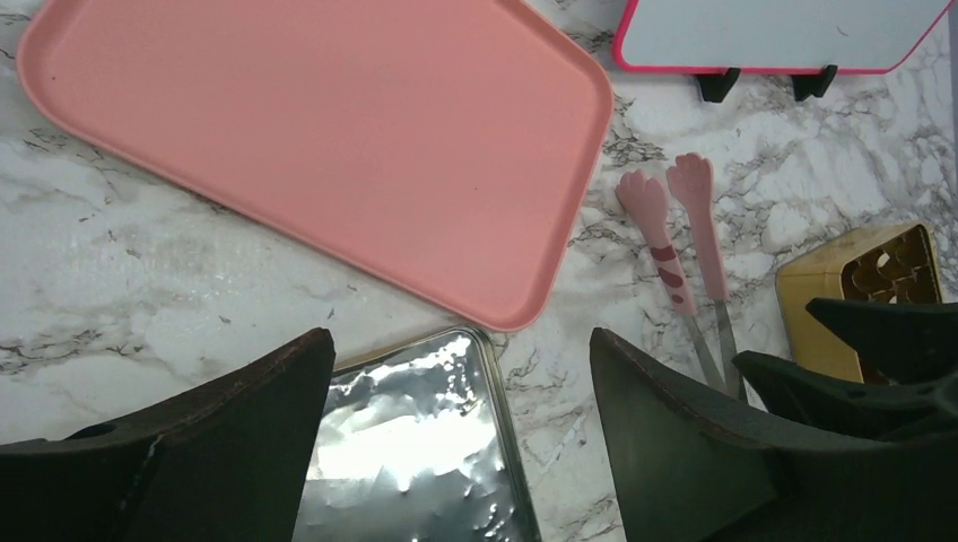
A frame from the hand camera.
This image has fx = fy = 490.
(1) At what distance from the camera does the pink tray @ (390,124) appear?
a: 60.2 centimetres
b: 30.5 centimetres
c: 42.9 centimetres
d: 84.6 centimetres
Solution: b
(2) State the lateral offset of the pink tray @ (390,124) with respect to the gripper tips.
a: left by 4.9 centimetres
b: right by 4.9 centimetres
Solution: a
